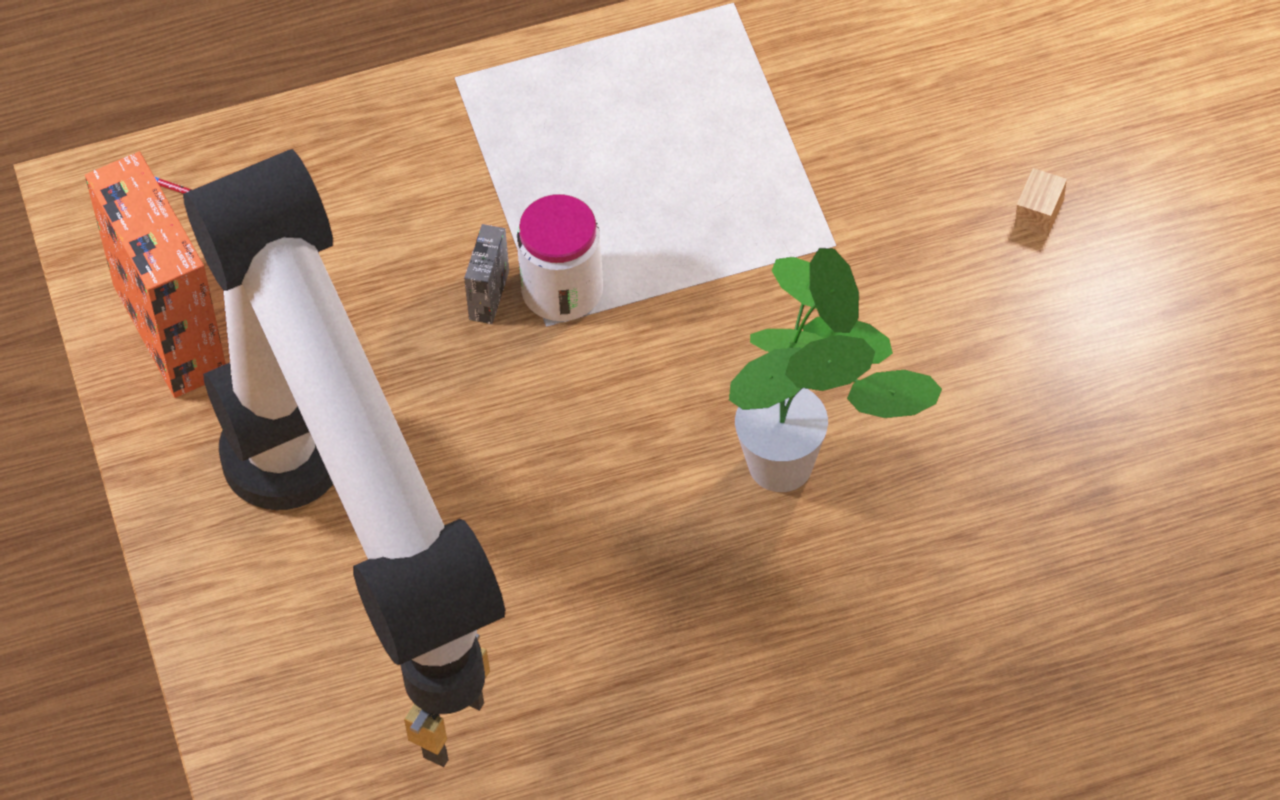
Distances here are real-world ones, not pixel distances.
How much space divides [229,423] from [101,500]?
1124 mm

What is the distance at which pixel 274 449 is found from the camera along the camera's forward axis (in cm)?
378.1

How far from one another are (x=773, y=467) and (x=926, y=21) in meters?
0.654

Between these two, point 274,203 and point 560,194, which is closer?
point 274,203

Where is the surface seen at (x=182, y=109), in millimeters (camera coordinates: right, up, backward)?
(-637, 404, -5141)

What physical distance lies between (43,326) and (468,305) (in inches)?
46.97

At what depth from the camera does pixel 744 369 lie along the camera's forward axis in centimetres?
360.5

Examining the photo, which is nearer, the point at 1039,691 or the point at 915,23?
the point at 1039,691

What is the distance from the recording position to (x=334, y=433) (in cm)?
330.2

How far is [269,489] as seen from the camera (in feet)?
12.500

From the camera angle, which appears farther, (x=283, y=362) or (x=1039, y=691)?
(x=1039, y=691)

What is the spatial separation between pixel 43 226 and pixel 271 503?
0.455 m

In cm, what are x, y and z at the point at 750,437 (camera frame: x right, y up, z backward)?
(11.3, -3.8, -377.0)

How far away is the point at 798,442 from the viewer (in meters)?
3.766

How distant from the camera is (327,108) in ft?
13.493

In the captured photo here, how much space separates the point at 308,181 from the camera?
333.1 cm

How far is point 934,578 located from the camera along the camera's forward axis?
3.776m

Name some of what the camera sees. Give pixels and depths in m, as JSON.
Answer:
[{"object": "box", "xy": [486, 274], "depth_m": 3.889}, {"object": "block", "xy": [1040, 202], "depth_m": 3.974}]
